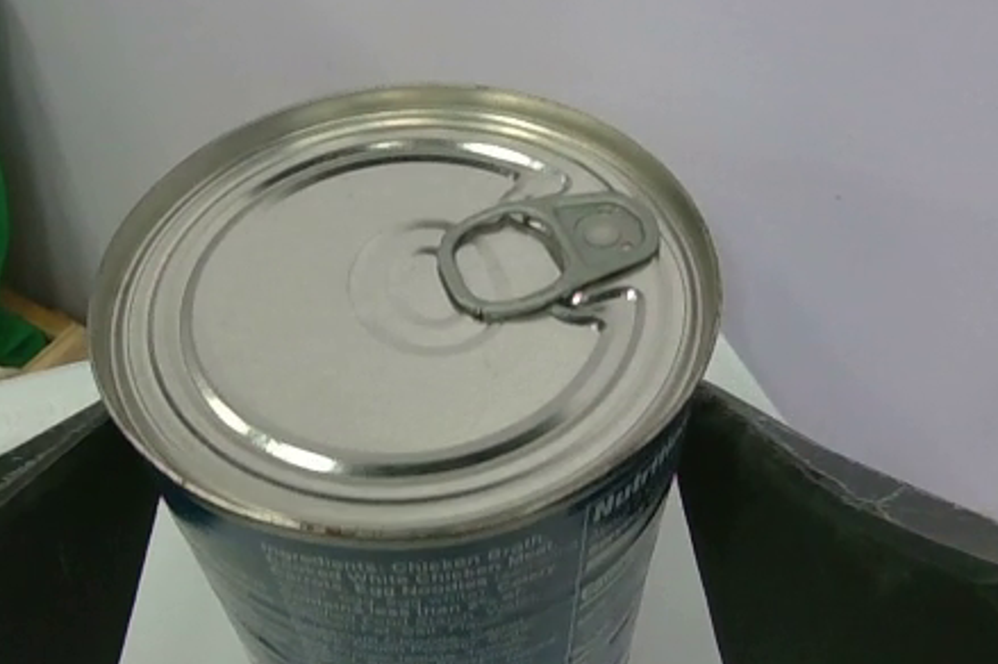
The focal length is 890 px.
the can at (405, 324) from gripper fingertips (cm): 3.6
